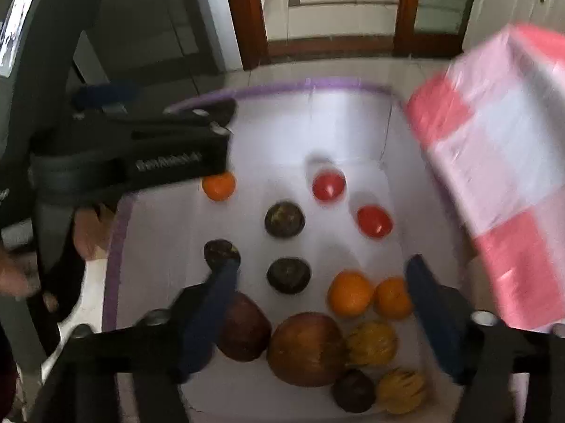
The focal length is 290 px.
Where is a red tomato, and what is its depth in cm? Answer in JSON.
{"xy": [376, 224], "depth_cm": 28.9}
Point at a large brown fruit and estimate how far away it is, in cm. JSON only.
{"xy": [308, 347], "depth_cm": 19.5}
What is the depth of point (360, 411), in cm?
19.3
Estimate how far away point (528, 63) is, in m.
0.11
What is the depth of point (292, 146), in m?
0.34
